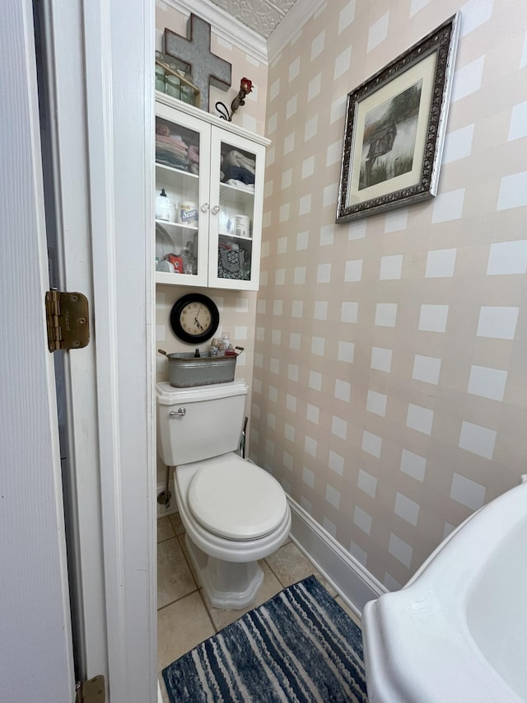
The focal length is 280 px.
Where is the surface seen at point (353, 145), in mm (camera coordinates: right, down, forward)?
(322, -735, 987)

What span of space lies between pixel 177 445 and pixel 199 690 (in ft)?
2.42

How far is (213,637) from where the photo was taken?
943 millimetres

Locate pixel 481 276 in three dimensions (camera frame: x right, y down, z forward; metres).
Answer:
(0.57, -0.20, 0.72)

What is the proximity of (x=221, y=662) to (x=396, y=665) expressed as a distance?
98 cm

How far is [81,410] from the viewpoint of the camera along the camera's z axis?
1.44 ft

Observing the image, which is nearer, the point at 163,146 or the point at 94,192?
the point at 94,192

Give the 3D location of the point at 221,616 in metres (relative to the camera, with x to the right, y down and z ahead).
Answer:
(-0.16, 0.97, 1.01)

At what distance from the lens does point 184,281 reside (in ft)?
3.87

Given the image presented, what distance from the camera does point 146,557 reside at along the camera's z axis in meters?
0.55

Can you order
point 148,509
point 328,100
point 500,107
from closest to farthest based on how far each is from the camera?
point 148,509 < point 500,107 < point 328,100

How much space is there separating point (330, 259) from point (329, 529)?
112 cm

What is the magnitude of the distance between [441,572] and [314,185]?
128cm

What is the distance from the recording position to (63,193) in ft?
1.27

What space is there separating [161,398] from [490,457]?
1133mm

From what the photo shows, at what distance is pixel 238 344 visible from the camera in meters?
1.56

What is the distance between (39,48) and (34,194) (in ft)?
0.70

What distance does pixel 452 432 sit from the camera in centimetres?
79

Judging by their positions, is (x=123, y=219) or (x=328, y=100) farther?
(x=328, y=100)

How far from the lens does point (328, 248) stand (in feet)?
3.69

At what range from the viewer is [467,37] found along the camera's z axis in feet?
2.35

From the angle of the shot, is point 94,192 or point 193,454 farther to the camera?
point 193,454

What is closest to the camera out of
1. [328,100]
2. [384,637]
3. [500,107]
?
[384,637]
